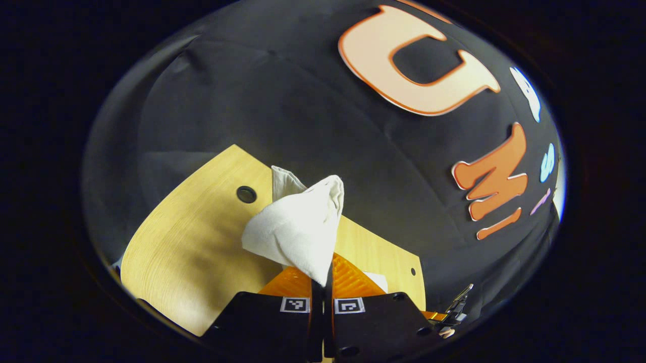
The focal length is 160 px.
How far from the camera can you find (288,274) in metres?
0.094

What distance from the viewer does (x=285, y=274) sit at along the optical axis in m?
0.093

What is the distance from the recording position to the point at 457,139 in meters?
0.241

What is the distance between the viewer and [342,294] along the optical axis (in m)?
0.073

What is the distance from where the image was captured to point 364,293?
0.072m

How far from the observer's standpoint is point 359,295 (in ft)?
0.231
